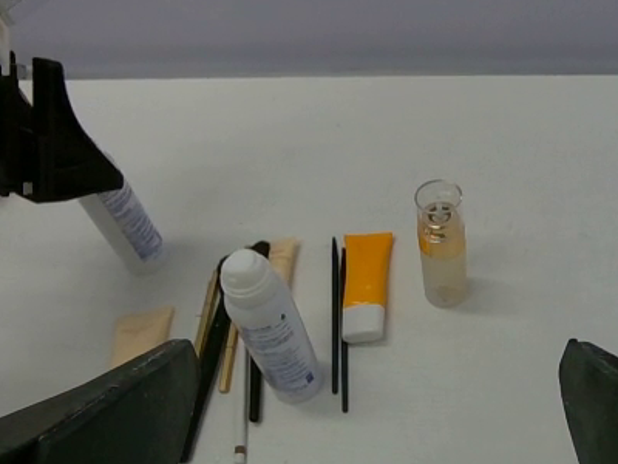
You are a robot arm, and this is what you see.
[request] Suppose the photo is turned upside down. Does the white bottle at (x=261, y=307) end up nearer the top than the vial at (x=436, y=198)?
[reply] yes
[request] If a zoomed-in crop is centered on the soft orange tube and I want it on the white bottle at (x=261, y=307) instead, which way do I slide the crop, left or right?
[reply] left
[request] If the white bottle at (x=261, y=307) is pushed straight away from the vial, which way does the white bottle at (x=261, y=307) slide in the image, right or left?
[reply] left
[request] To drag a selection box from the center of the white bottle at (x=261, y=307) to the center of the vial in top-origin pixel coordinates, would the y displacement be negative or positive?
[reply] negative
